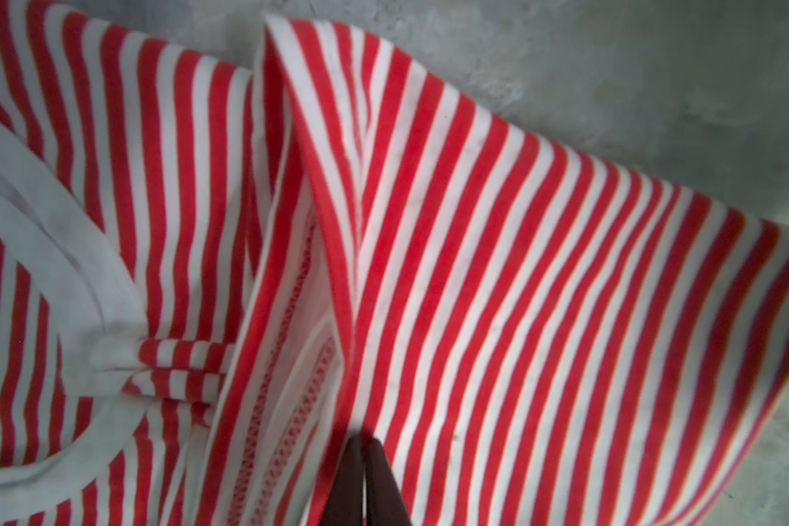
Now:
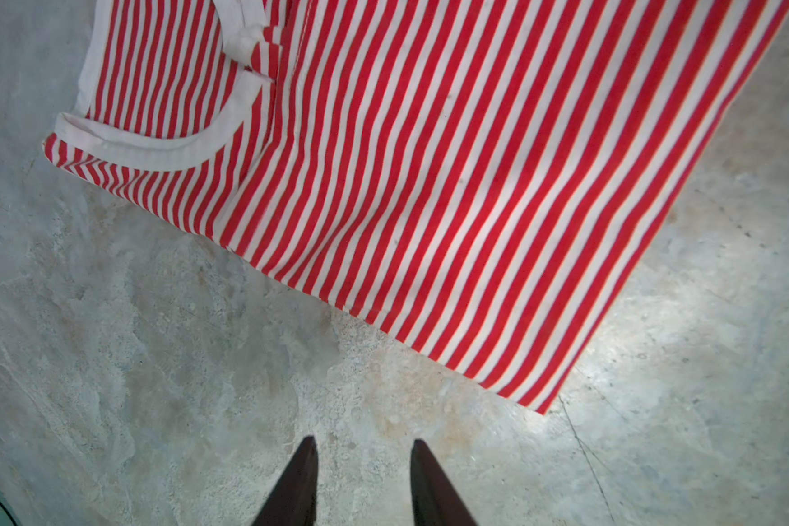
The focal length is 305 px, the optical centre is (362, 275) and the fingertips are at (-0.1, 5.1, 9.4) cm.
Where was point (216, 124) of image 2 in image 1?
[73, 456]
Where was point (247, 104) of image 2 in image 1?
[123, 433]
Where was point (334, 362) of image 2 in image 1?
out of view
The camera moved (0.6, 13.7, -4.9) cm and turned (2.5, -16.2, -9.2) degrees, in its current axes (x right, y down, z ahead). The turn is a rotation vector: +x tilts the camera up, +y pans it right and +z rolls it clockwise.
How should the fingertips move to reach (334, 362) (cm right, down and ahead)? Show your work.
Match in image 1: out of view, so can't triangulate
Depth: about 19.0 cm
Right of the camera: about -1.8 cm
Down from the camera: about 5.1 cm
Offset = (right, down, depth) - fingertips = (-1.8, 5.1, 19.0) - (-0.1, 5.1, 9.4) = (-1.7, 0.0, 9.6) cm
Between the fingers? no
